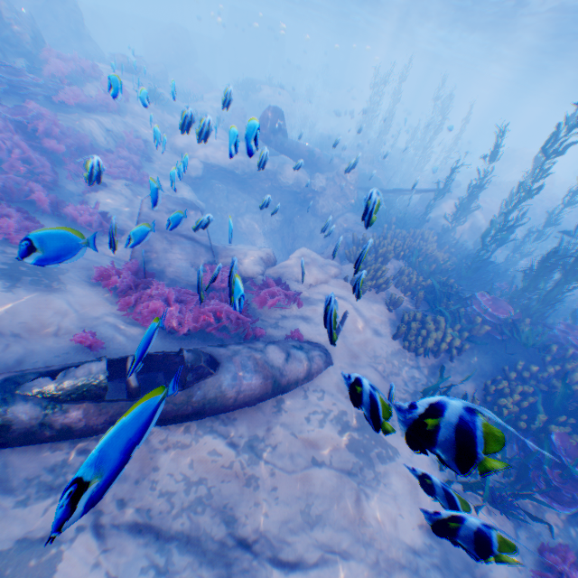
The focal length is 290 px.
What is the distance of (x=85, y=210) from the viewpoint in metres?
9.12

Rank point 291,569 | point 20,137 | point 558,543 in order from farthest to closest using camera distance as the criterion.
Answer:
point 20,137, point 558,543, point 291,569

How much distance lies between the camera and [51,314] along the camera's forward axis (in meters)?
5.38

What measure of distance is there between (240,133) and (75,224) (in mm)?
16847

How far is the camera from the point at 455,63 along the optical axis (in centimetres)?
4244

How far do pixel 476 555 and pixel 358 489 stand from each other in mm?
3089

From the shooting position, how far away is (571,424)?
627 cm

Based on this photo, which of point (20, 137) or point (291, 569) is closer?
point (291, 569)

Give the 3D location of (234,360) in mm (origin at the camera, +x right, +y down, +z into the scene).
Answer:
(-1032, 1357, 5461)

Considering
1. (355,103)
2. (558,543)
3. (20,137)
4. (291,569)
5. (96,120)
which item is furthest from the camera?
(355,103)

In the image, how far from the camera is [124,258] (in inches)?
334

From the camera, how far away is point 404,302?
9445 mm

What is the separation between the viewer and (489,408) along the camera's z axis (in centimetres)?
659

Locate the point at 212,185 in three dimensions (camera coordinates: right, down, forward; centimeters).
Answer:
(-480, -650, 1817)

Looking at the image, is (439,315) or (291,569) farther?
(439,315)

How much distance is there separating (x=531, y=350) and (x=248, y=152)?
30.3 ft

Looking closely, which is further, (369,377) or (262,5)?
(262,5)

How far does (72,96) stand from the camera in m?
12.1

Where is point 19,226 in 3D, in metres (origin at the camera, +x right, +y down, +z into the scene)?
(-6.08, -1.42, 6.52)

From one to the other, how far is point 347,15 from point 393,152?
746 inches

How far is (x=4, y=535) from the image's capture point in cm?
312

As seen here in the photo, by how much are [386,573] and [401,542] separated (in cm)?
52

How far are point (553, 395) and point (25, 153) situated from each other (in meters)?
16.4
